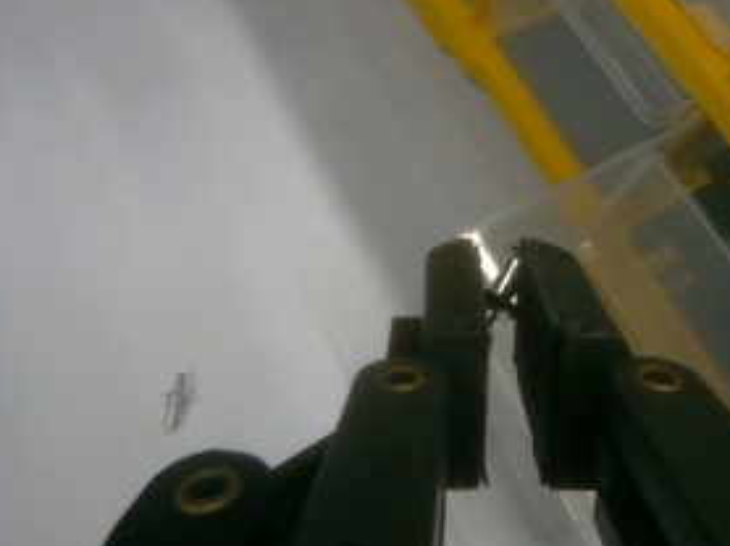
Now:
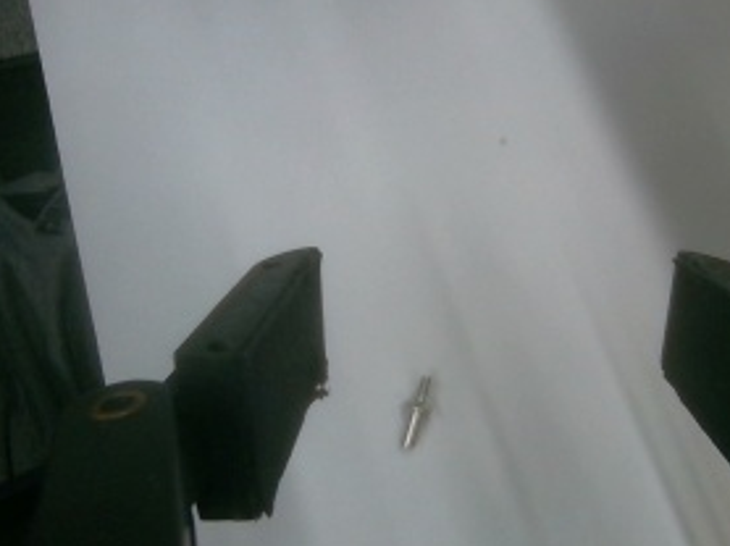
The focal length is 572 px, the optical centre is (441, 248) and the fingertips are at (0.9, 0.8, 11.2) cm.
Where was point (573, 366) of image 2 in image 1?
[302, 351]
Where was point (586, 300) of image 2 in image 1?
[311, 303]
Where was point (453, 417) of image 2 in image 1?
[209, 401]
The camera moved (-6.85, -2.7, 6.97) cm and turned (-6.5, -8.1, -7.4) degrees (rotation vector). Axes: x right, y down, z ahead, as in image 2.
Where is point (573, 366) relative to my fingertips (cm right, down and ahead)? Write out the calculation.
Same point in image 1: (302, 351)
Lens distortion: small
Without the rotation = (302, 351) rotated by (6.5, 8.1, 7.4) degrees = (379, 271)
Disparity in x = 379 - 573 = -194 px
Pixels from centre = 379 - 441 = -62 px
Depth = (focal length * move right - pixels from centre * move ahead) / disparity = (572 * (-6.85) - (-62) * 6.97) / (-194) = (-3918.2 - (-432.14)) / (-194) = -3486.06 / (-194) = 18.0 cm
Right of the camera = (x - centre x) * depth / focal length = (573 - 441) * 18.0 / 572 = 4.2 cm
Down from the camera = (y - centre y) * depth / focal length = (366 - 248) * 18.0 / 572 = 3.7 cm
From the fingertips = (right, down, depth) - fingertips = (4.2, 3.7, 18.0) - (0.9, 0.8, 11.2) = (3.3, 2.9, 6.8) cm
Between the fingers? no
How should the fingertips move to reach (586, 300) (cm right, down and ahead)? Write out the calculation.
Same point in image 1: (311, 303)
Lens distortion: small
Without the rotation = (311, 303) rotated by (6.5, 8.1, 7.4) degrees = (392, 226)
Disparity in x = 392 - 586 = -194 px
Pixels from centre = 392 - 441 = -49 px
Depth = (focal length * move right - pixels from centre * move ahead) / disparity = (572 * (-6.85) - (-49) * 6.97) / (-194) = (-3918.2 - (-341.53)) / (-194) = -3576.67 / (-194) = 18.4 cm
Right of the camera = (x - centre x) * depth / focal length = (586 - 441) * 18.4 / 572 = 4.7 cm
Down from the camera = (y - centre y) * depth / focal length = (300 - 248) * 18.4 / 572 = 1.7 cm
From the fingertips = (right, down, depth) - fingertips = (4.7, 1.7, 18.4) - (0.9, 0.8, 11.2) = (3.8, 0.9, 7.2) cm
Between the fingers? no
